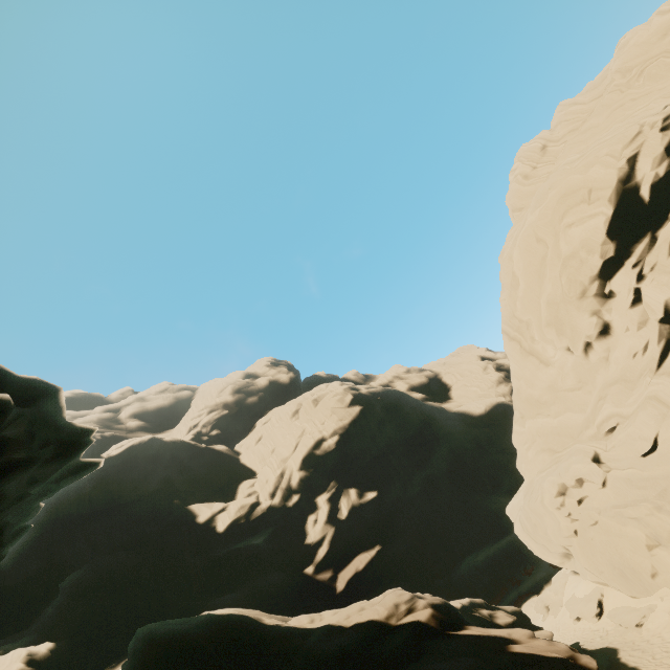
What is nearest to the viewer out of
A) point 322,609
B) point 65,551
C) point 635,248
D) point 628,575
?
point 628,575

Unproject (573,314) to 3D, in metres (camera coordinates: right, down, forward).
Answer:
(15.70, -1.35, 22.08)

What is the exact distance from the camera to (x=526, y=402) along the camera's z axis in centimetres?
2698

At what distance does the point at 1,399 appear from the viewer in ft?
21.6

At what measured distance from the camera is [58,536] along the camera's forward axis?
4297cm

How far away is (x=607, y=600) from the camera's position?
19.1 metres

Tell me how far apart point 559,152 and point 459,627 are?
4201cm

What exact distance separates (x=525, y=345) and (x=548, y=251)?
302 inches

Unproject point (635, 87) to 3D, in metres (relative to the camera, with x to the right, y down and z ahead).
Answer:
(25.54, -21.01, 28.42)

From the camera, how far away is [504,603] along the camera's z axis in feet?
127

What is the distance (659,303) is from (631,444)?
8.04 m

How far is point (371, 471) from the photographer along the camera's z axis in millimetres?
48469

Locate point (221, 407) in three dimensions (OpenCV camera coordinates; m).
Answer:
(-22.97, 14.71, 67.75)

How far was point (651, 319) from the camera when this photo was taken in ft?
62.6

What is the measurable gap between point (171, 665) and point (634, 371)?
26.0 m

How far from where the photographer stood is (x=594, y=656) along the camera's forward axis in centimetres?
1530

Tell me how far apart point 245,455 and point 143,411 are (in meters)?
35.1

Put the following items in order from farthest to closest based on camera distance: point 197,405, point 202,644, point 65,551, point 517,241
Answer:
point 197,405 → point 65,551 → point 517,241 → point 202,644

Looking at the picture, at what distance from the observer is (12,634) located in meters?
32.2

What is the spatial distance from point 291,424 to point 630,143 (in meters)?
52.8

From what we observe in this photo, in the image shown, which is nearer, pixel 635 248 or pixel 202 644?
pixel 202 644

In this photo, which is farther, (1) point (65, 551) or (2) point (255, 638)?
(1) point (65, 551)
